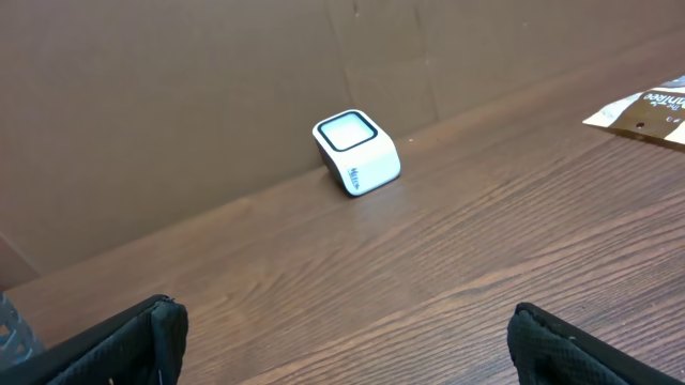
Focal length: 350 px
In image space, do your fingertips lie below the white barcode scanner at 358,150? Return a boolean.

True

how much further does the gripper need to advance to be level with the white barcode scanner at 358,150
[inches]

15.4 inches

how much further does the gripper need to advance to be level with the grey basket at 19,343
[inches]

5.3 inches

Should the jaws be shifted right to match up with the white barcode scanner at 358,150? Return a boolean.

True

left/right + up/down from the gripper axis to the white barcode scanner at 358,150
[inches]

Right by 0.8 inches and down by 3.4 inches

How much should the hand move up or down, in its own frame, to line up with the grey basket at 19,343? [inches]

Down by 6.7 inches

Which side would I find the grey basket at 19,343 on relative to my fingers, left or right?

Left

